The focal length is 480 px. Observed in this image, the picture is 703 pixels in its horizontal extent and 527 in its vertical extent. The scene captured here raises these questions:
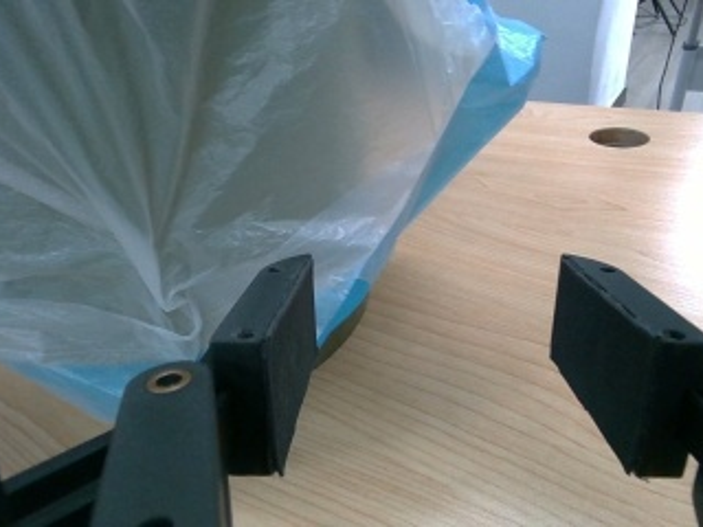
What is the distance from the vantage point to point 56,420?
8.97 inches

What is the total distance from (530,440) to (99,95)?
0.594 ft

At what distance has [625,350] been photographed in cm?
7.6

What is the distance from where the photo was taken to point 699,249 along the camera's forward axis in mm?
257

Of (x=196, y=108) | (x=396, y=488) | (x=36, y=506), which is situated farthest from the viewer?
(x=396, y=488)

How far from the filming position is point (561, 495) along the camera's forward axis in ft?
0.52

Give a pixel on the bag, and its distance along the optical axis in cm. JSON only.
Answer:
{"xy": [150, 165], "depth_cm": 14.0}

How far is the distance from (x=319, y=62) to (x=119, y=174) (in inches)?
2.53

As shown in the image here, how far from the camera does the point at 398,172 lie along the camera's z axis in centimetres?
16.4

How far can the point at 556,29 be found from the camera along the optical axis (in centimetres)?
156.7

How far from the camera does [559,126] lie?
0.44 meters

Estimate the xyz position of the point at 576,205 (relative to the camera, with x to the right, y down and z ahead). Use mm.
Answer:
(156, -40, 317)

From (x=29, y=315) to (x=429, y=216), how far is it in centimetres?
24.0

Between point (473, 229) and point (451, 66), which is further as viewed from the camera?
point (473, 229)

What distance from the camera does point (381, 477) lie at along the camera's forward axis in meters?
0.18

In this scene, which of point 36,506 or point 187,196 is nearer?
point 36,506

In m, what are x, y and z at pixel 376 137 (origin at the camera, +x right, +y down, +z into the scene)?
(0.009, -0.042, 0.158)

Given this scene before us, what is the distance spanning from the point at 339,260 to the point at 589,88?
178.8 cm
